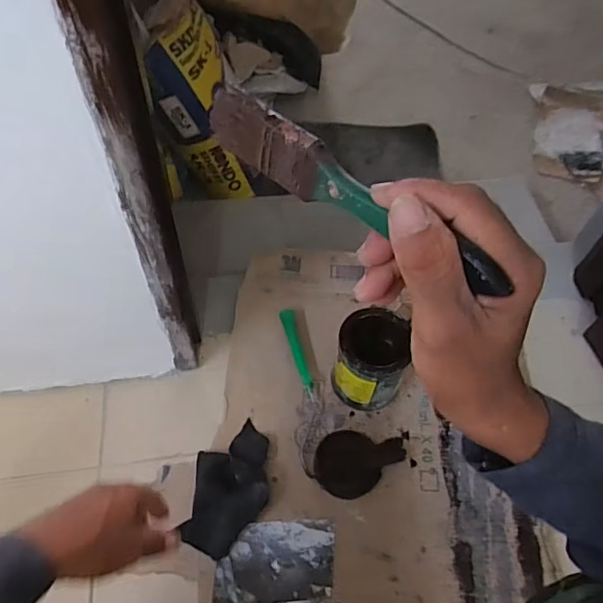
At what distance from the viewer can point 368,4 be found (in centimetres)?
207.9

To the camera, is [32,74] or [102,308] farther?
[102,308]

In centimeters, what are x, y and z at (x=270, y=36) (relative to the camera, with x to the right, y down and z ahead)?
(-8.3, -69.7, 136.1)

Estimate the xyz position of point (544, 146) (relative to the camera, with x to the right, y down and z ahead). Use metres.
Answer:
(0.738, -0.472, 1.573)

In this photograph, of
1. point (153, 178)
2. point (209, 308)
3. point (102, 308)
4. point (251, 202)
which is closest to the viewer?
point (153, 178)

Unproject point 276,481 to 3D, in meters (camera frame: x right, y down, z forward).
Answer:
(-0.035, 0.254, 0.729)

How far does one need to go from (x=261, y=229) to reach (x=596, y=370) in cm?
76.6

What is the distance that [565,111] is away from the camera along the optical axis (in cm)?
153.2

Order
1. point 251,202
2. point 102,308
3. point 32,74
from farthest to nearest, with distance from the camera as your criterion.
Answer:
1. point 251,202
2. point 102,308
3. point 32,74

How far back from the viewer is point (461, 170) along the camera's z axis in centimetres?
156.4

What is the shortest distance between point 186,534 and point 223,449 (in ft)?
0.399

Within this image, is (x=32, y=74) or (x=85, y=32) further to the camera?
(x=32, y=74)

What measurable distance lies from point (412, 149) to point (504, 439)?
4.484 ft

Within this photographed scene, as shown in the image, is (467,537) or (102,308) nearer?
(467,537)

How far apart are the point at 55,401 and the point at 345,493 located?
0.458 metres

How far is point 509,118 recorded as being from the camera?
4.958ft

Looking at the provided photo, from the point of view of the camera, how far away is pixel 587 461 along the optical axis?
0.308 metres

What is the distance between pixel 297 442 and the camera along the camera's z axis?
758mm

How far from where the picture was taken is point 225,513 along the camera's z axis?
2.287 feet

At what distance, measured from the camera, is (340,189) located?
26.7 cm

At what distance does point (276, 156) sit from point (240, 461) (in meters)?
0.535

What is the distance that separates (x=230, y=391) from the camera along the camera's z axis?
0.807 m

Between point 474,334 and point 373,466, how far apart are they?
559 mm
